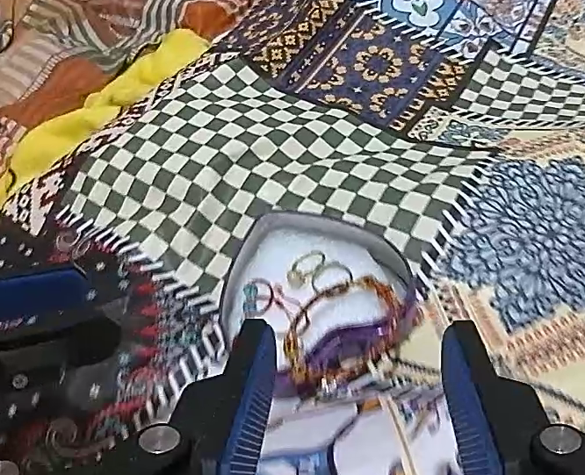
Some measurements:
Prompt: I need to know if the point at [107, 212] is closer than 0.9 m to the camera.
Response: Yes.

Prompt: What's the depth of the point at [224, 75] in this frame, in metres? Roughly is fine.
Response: 0.44 m.

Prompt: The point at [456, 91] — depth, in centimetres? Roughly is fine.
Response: 44 cm.

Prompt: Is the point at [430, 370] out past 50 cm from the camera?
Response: No.

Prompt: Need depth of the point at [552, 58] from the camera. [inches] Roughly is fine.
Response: 18 in.

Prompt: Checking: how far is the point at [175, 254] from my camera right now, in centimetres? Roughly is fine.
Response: 34 cm.

